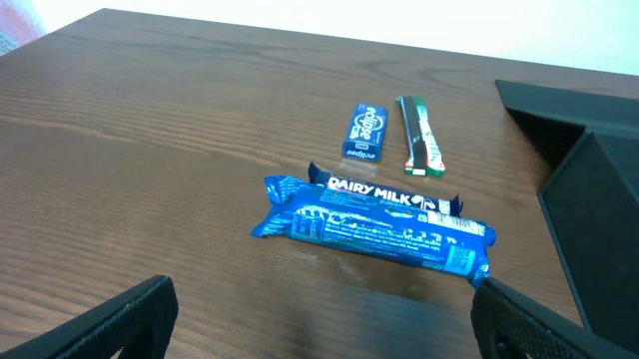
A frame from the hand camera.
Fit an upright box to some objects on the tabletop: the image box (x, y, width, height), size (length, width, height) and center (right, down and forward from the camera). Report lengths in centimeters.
blue snack package: [252, 176, 244, 111], [17.8, 4.0, 4.3], [3.8, 4.1, 25.5] cm

